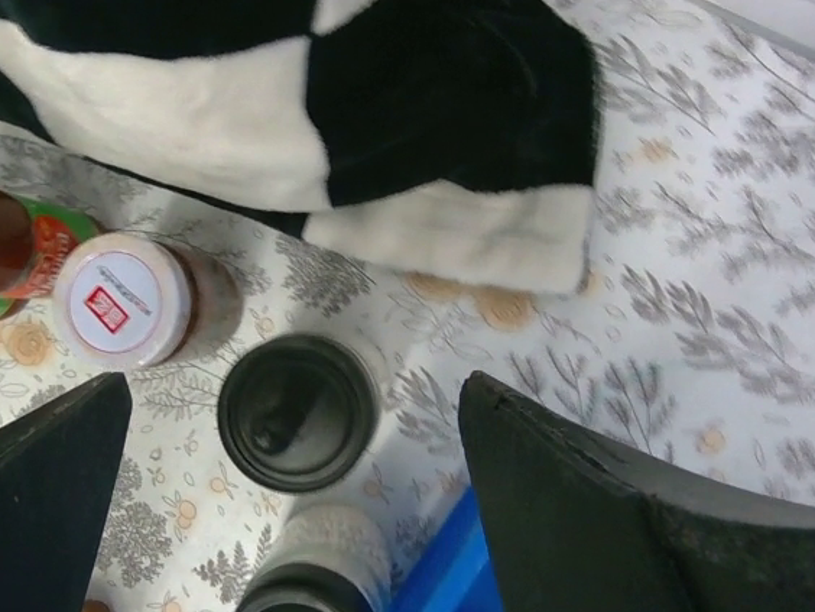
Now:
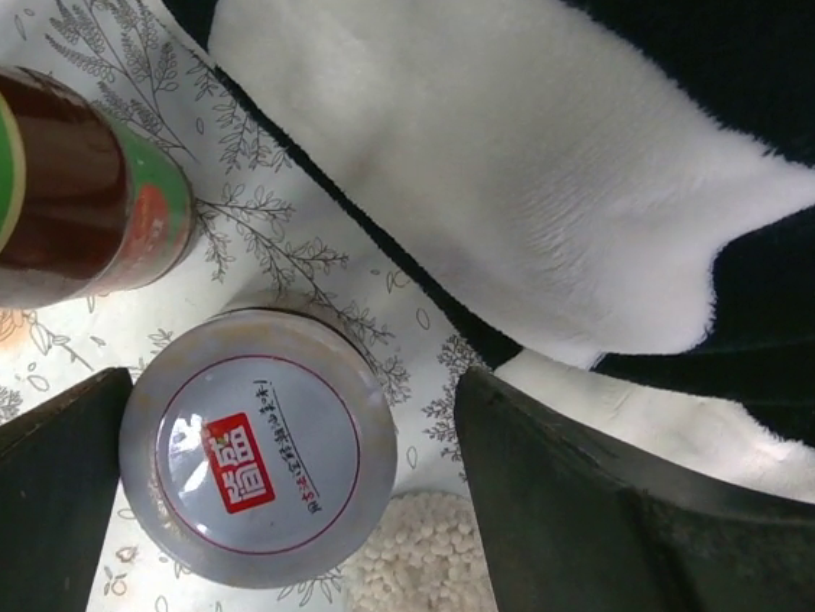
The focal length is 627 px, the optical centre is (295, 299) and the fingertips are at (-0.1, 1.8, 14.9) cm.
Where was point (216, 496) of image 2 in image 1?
[105, 330]
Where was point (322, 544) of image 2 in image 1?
[158, 326]
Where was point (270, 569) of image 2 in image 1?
[142, 351]
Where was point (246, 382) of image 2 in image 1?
[94, 270]
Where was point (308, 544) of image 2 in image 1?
[152, 330]
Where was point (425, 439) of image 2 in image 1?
[291, 301]
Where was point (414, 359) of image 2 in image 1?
[263, 258]
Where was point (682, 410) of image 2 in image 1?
[424, 205]
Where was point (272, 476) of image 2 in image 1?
[123, 308]
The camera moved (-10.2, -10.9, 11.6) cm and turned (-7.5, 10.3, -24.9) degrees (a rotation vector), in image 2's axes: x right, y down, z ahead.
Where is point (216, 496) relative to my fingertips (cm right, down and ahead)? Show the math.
Match in image 1: (105, 330)
Lens distortion: small
Corrected for the turn = (105, 330) rotated by (7.5, -10.3, 24.9) degrees = (-3, 134)
Parallax in y = 134 - 496 = -362 px
Pixels from centre = 134 - 299 = -165 px
Depth = (focal length * move down - pixels from centre * move ahead) / parallax = (627 * (-10.9) - (-165) * 11.6) / (-362) = (-6834.3 - (-1914)) / (-362) = -4920.3 / (-362) = 13.6 cm
Right of the camera = (x - centre x) * depth / focal length = (216 - 295) * 13.6 / 627 = -1.7 cm
Down from the camera = (y - centre y) * depth / focal length = (496 - 299) * 13.6 / 627 = 4.3 cm
Offset = (right, down, depth) - fingertips = (-1.7, 4.3, 13.6) - (-0.1, 1.8, 14.9) = (-1.6, 2.5, -1.3) cm
If I closed now, would that point be between the fingertips? maybe
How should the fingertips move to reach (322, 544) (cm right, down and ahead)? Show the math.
Match in image 1: (158, 326)
Lens distortion: small
Corrected for the turn = (158, 326) rotated by (7.5, -10.3, 24.9) degrees = (55, 156)
Parallax in y = 156 - 544 = -388 px
Pixels from centre = 156 - 299 = -143 px
Depth = (focal length * move down - pixels from centre * move ahead) / parallax = (627 * (-10.9) - (-143) * 11.6) / (-388) = (-6834.3 - (-1658.8)) / (-388) = -5175.5 / (-388) = 13.3 cm
Right of the camera = (x - centre x) * depth / focal length = (322 - 295) * 13.3 / 627 = 0.6 cm
Down from the camera = (y - centre y) * depth / focal length = (544 - 299) * 13.3 / 627 = 5.2 cm
Offset = (right, down, depth) - fingertips = (0.6, 5.2, 13.3) - (-0.1, 1.8, 14.9) = (0.7, 3.4, -1.6) cm
If I closed now, would that point be between the fingertips? maybe
